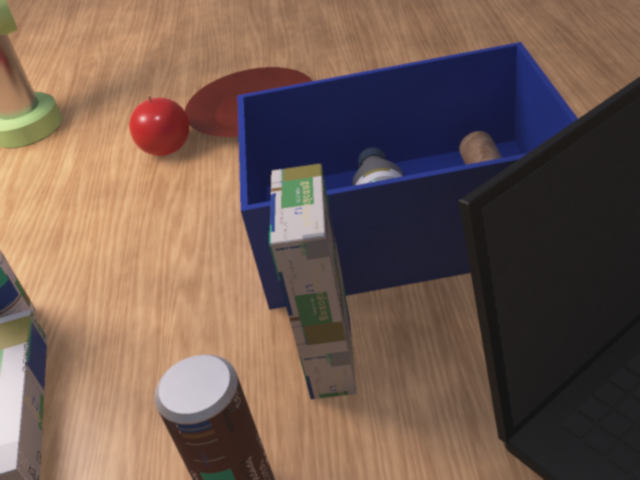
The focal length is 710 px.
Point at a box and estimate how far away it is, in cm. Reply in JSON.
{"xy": [312, 279], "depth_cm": 49.9}
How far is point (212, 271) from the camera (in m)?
0.727
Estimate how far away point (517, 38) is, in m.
1.001
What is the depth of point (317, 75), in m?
1.010
